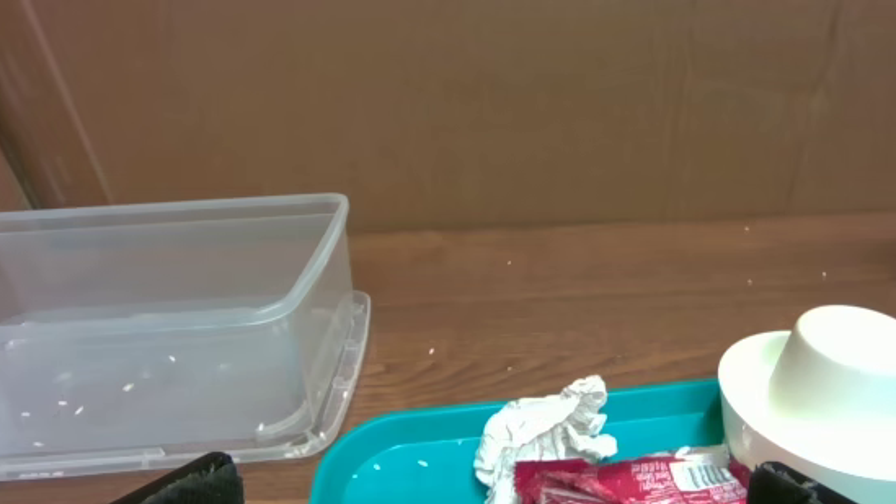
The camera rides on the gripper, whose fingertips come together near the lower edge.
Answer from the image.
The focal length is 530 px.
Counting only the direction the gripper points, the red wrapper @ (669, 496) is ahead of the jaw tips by 12.9 cm.
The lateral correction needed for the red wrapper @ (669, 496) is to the right.
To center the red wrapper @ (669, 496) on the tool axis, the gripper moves 9.1 cm to the right and 14.1 cm down.
